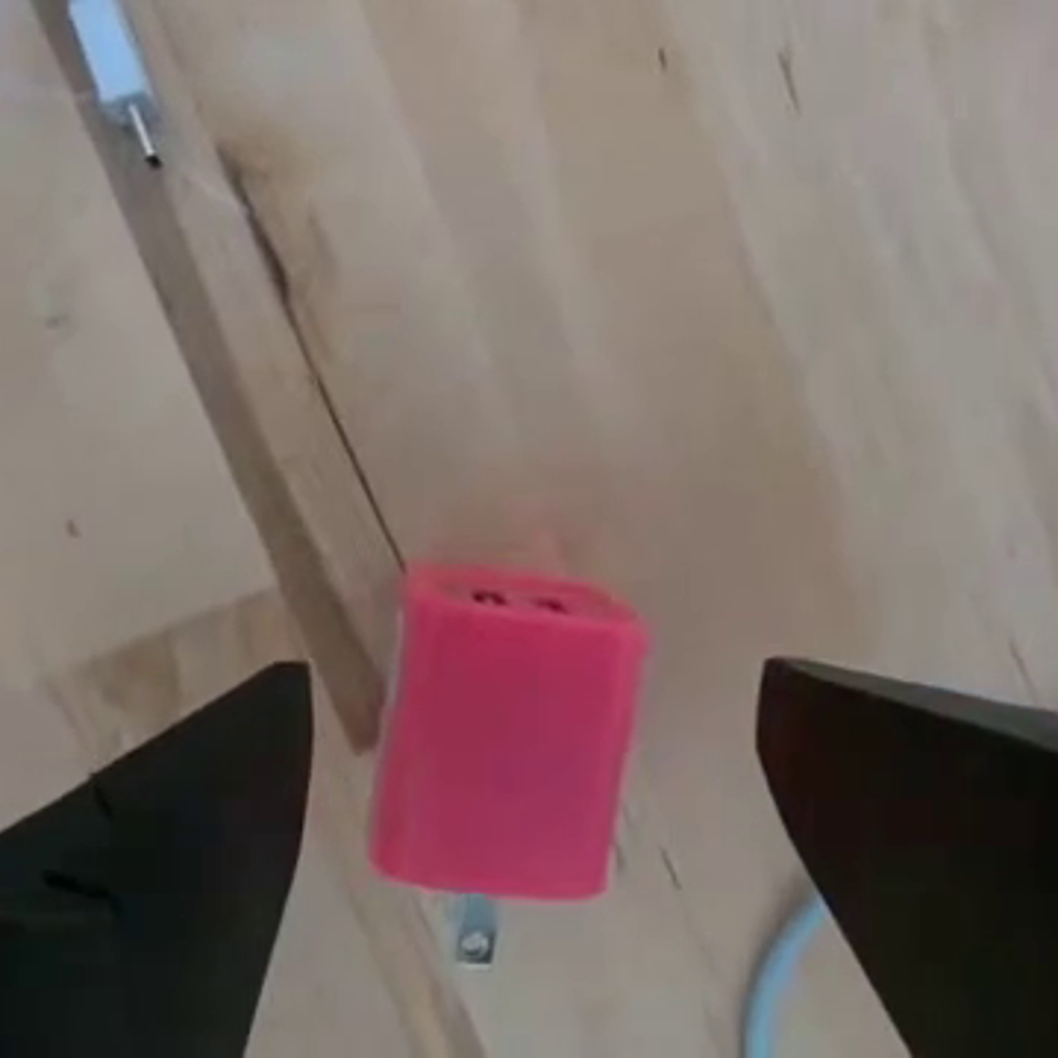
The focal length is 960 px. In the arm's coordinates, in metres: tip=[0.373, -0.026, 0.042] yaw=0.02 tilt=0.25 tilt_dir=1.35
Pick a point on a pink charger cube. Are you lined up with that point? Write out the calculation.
Pink charger cube: at (509, 730)
Where the gripper would land: (521, 672)
Offset right in the image ≈ -0.002 m
Offset up in the image ≈ -0.007 m
Image right, in the arm's axes = (cos(yaw), sin(yaw)) = (cos(0.02), sin(0.02)) = (1.000, 0.020)
Image up, in the arm's axes = (-sin(yaw), cos(yaw)) = (-0.020, 1.000)
Move = offset right × image right + offset up × image up = -0.002 × (1.000, 0.020) + (-0.007) × (-0.020, 1.000) = (-0.002, -0.007) m
Target = tip + move = (0.373, -0.026) + (-0.002, -0.007) = (0.371, -0.033) m
Distance to move = √((-0.002)² + (-0.007)²) = 0.007 m
Lined up (within 0.02 m)? 0.007 < 0.02, so yes
